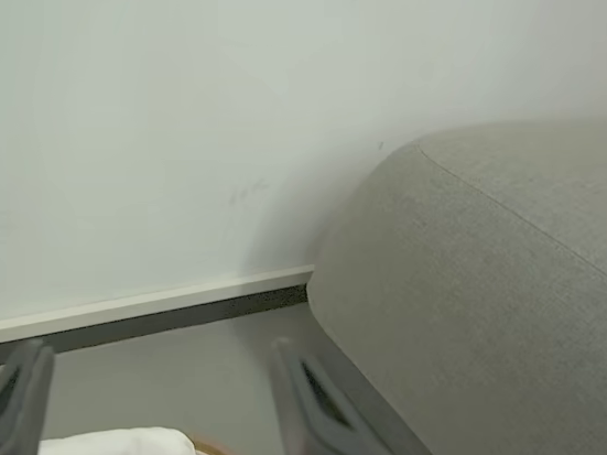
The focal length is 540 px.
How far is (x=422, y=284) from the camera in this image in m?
0.56

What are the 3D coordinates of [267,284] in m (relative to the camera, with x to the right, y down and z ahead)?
(-0.052, 0.083, 0.804)

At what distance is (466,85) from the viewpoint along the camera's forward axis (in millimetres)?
822

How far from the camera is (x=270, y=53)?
60.9cm

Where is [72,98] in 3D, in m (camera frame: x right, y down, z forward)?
(-0.215, -0.126, 0.496)

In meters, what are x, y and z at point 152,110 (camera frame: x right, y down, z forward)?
(-0.153, -0.121, 0.557)

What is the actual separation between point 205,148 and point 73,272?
0.691 ft

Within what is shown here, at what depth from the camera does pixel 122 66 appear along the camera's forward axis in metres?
0.51

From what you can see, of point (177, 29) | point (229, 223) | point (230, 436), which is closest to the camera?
point (177, 29)

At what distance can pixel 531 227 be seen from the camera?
51.4cm

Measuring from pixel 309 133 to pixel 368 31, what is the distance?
123 millimetres

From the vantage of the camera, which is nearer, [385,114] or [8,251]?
[8,251]

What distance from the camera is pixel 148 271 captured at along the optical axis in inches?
26.29

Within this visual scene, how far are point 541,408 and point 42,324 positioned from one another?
1.674ft

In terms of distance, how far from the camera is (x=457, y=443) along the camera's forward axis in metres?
0.53

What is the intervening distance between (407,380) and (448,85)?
410 mm

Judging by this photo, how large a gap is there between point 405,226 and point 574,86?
20.51 inches

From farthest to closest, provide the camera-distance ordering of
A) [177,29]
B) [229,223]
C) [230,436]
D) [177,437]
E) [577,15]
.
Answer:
[577,15] → [229,223] → [230,436] → [177,29] → [177,437]

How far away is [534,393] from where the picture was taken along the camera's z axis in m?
0.48

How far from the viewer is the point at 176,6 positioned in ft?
1.70

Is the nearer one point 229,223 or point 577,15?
point 229,223

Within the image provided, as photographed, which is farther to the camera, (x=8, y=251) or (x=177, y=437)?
(x=8, y=251)

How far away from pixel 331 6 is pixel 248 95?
4.68 inches
